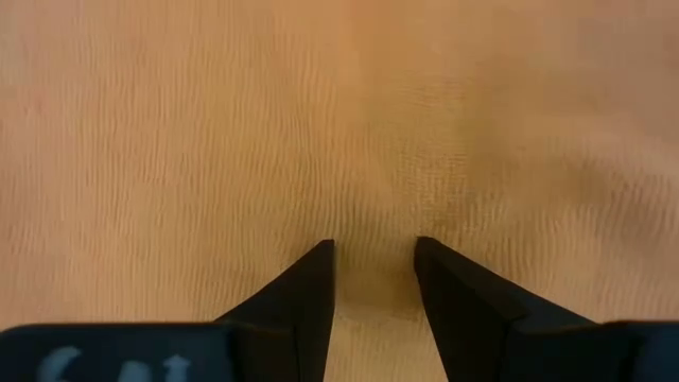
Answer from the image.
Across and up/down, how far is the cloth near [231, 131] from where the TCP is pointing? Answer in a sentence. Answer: 4.6cm left and 3.7cm up should do it.
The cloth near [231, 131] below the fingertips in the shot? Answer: No.
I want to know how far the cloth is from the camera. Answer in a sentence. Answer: It's 11.1cm away.
